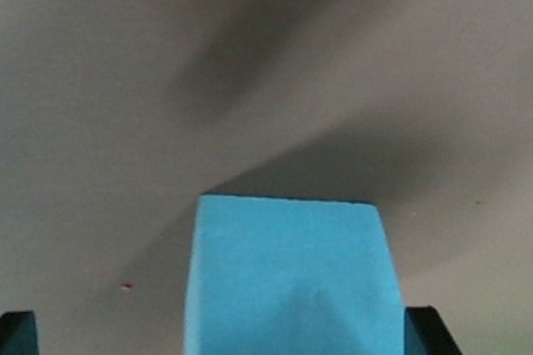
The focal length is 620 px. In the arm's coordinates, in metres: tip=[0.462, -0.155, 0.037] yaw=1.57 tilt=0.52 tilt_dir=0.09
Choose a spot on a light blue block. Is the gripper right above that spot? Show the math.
Light blue block: at (294, 304)
Spot straight below the gripper: (223, 315)
Gap right in the image ≈ 0.020 m
Gap up in the image ≈ -0.003 m
Image right, in the arm's axes = (cos(yaw), sin(yaw)) = (cos(1.57), sin(1.57)) = (0.001, 1.000)
Image up, in the arm's axes = (-sin(yaw), cos(yaw)) = (-1.000, 0.001)
Move = gap right * image right + gap up * image up = 0.020 * (0.001, 1.000) + (-0.003) * (-1.000, 0.001) = (0.003, 0.020) m
Target = tip + move = (0.462, -0.155) + (0.003, 0.020) = (0.465, -0.135) m
Distance to move = sqrt(0.003^2 + 0.020^2) = 0.02022 m
Lined up (within 0.02 m)? 0.02022 >= 0.02, so no
